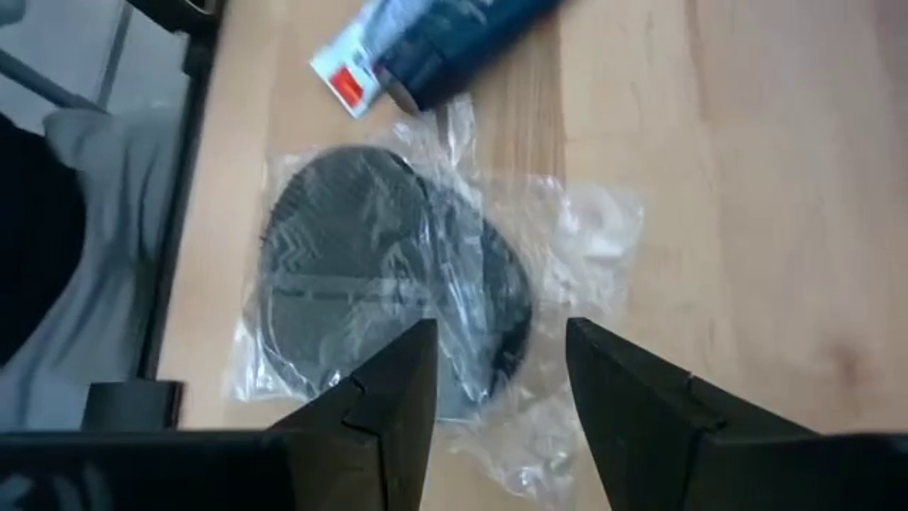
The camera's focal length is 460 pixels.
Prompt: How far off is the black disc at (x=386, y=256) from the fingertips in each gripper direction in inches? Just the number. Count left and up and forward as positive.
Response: (1.4, 0.0, 2.1)

